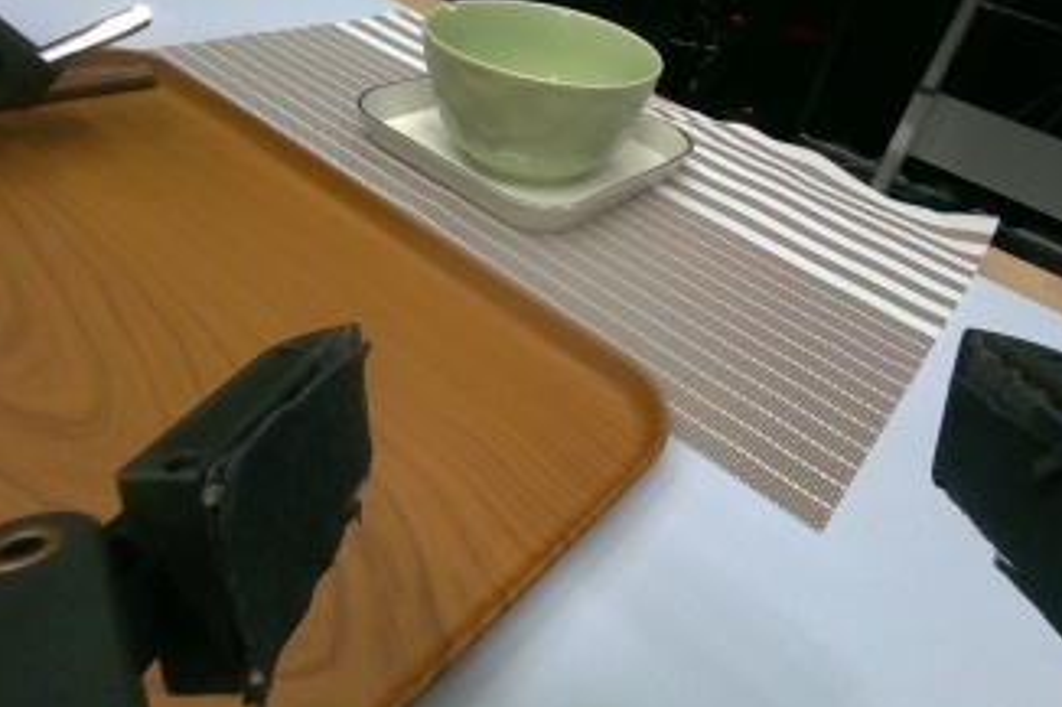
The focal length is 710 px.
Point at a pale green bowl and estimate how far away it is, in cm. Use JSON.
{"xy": [584, 66], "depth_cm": 40.2}
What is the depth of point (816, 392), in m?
0.29
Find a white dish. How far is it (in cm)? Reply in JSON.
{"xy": [542, 210], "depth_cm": 33.3}
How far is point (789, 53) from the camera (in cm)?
178.6
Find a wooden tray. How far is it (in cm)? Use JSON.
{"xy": [128, 239], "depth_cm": 27.5}
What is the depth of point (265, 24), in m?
0.49
